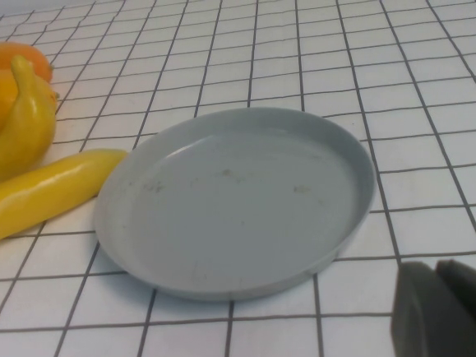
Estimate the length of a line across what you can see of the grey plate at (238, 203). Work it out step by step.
Real size: about 18.8 cm
Edge pixels: (96, 224), (374, 184)
Size in the image = sqrt((374 - 96)^2 + (224 - 184)^2) = 281 px
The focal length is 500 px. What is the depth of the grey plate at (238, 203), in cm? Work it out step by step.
Depth = focal length * real size / size in the image = 500 * 18.8 / 281 = 33.5 cm
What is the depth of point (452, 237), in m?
0.306
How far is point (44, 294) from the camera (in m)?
0.320
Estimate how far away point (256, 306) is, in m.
0.287
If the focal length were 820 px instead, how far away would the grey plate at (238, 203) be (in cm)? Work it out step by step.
Depth = focal length * real size / size in the image = 820 * 18.8 / 281 = 54.9 cm
